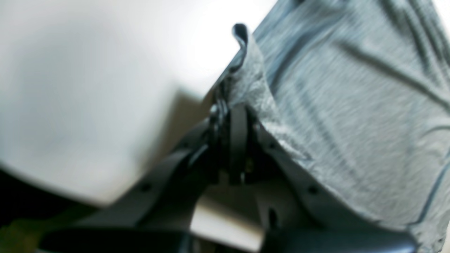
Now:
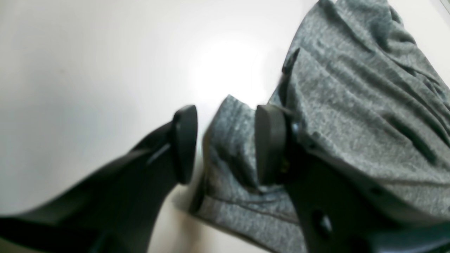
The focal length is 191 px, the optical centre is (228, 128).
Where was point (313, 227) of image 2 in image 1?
on the gripper
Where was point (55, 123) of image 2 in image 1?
out of view
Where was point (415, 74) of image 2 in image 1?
out of view
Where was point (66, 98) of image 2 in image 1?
out of view
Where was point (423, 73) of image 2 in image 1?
out of view
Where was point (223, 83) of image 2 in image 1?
out of view
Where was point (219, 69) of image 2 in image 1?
out of view
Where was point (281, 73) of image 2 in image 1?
out of view
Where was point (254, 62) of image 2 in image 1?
out of view
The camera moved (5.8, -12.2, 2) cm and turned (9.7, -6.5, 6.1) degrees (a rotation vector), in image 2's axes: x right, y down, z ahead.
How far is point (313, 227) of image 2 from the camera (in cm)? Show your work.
Same point in image 1: it moves with the camera, so can't triangulate
Depth by eye ≈ 7.7 cm
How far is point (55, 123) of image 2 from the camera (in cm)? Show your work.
Same point in image 1: out of view, so can't triangulate
Depth by eye ≈ 14.8 cm
